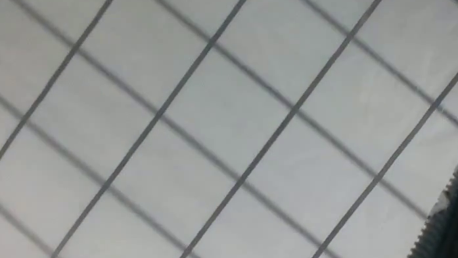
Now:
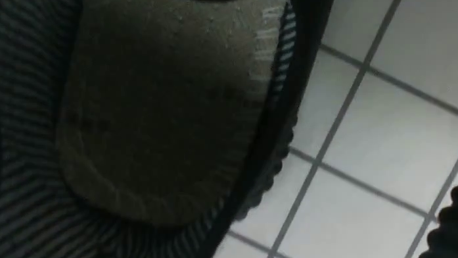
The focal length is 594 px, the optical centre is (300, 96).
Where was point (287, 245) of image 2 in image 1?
out of view
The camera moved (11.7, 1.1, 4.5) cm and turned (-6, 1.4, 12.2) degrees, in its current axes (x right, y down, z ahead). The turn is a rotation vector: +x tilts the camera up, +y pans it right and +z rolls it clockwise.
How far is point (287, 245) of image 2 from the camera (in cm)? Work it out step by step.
Match in image 1: out of view, so can't triangulate
Depth by eye ≈ 23.4 cm
